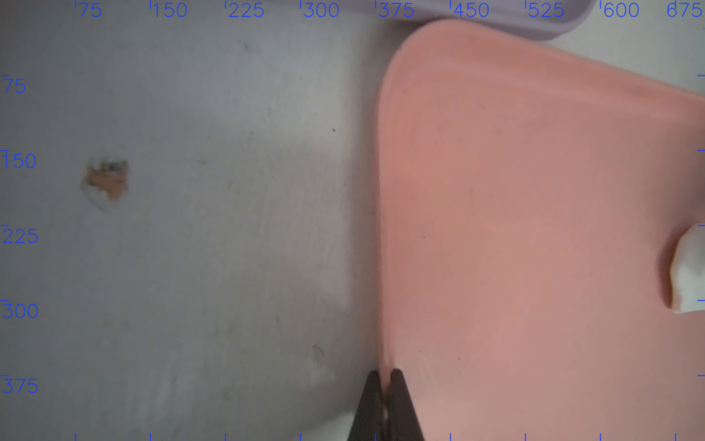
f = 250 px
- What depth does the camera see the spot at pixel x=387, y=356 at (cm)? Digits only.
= 9.8
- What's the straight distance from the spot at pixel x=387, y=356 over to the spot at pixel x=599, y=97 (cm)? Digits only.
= 16.9
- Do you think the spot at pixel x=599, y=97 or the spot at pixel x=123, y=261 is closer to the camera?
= spot at pixel x=123, y=261
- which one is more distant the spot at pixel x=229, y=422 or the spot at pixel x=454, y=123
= spot at pixel x=454, y=123
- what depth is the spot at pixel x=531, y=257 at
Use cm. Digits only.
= 12.1
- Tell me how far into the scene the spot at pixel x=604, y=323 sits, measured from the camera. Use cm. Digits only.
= 13.7
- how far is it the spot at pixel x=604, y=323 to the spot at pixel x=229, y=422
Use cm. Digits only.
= 18.9
